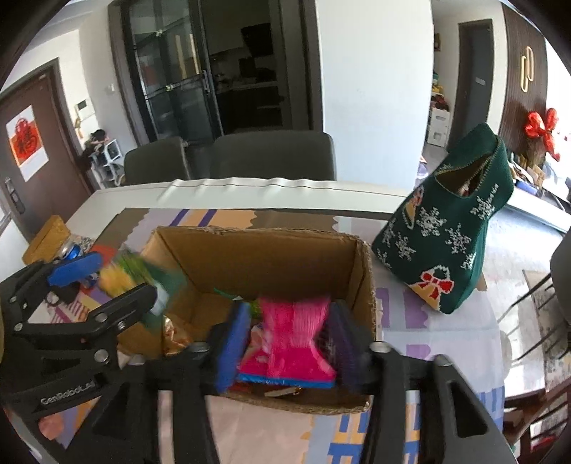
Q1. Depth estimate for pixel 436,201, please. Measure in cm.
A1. About 19.9 cm

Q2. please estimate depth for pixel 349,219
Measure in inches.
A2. About 17.3 in

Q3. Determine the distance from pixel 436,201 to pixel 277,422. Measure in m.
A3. About 0.317 m

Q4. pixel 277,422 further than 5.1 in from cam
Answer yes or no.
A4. Yes

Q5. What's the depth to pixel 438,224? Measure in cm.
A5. About 21.2 cm

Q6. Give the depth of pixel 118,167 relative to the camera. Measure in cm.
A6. About 146.1 cm

